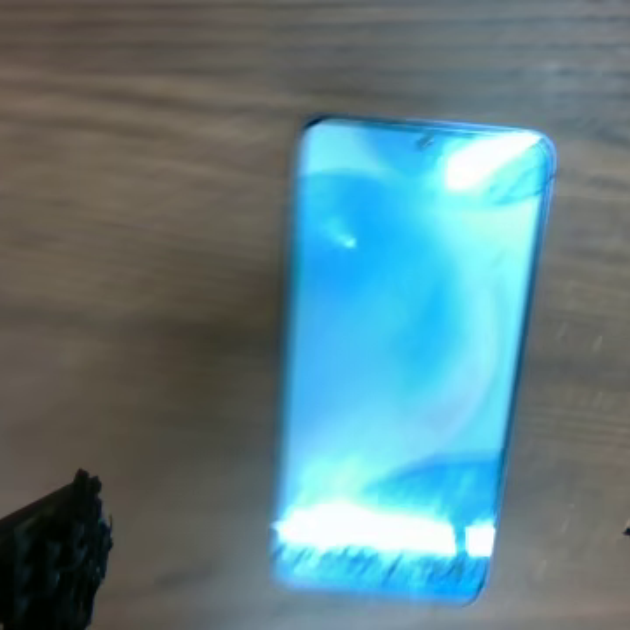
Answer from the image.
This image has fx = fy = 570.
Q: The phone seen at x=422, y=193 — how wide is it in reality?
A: 74 millimetres
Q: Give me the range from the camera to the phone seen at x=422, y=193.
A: 166 millimetres
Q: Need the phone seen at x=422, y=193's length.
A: 157 millimetres
